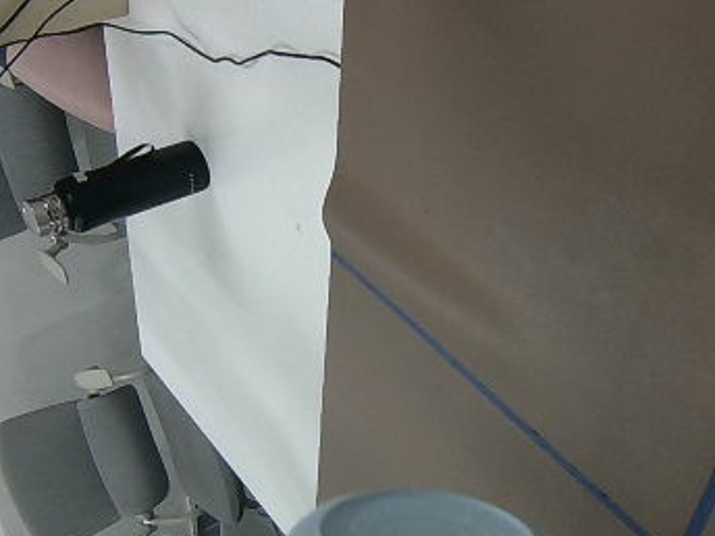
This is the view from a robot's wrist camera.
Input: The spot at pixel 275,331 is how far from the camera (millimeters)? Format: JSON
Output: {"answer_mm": 1302}
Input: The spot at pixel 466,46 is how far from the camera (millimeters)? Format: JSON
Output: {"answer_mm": 624}
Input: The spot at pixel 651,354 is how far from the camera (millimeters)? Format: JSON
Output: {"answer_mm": 590}
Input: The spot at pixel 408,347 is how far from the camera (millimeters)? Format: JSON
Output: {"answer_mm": 829}
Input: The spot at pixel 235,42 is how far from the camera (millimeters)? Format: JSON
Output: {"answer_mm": 1102}
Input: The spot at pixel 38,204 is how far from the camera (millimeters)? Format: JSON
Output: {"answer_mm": 1211}
